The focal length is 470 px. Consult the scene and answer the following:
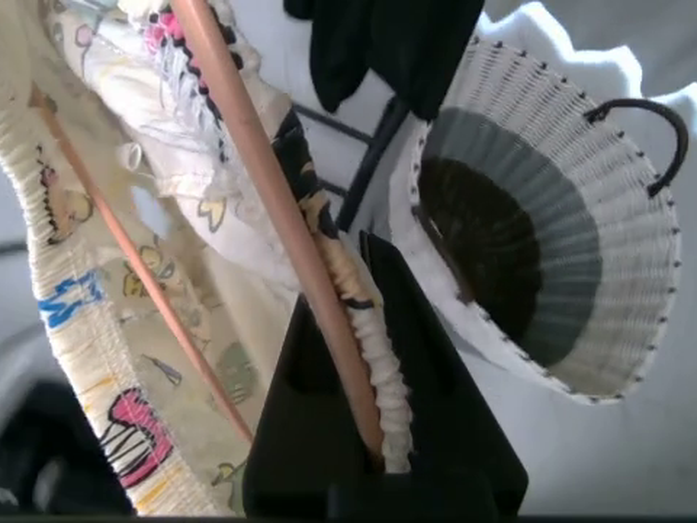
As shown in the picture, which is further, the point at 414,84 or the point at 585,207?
the point at 585,207

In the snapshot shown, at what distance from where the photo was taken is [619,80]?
4.152 ft

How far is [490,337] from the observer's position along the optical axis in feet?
2.075

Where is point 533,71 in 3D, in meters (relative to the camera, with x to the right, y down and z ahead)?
(0.269, -0.277, 0.705)

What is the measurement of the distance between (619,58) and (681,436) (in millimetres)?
945

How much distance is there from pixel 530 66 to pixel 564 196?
248mm

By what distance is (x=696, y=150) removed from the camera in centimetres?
127.4

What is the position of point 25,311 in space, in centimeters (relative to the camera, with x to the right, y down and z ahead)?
(-66.0, 10.2, 90.6)

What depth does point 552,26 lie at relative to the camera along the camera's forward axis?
49.26 inches

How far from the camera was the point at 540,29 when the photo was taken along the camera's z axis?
4.081ft

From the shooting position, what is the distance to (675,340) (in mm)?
1178

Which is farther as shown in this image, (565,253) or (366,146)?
(366,146)

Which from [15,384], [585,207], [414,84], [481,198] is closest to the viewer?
[414,84]

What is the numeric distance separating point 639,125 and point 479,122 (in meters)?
0.676

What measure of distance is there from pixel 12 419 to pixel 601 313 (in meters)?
0.926

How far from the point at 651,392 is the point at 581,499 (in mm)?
298

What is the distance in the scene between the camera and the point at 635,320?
0.701m

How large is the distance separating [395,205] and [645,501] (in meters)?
0.951

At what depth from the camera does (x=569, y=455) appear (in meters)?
1.084

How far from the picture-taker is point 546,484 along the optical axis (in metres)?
1.066

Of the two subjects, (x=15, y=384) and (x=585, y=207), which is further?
(x=585, y=207)

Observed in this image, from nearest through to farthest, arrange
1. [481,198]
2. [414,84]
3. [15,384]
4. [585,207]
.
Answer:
1. [414,84]
2. [15,384]
3. [585,207]
4. [481,198]

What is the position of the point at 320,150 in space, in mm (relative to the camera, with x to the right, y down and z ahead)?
(-68, -257, 1088)
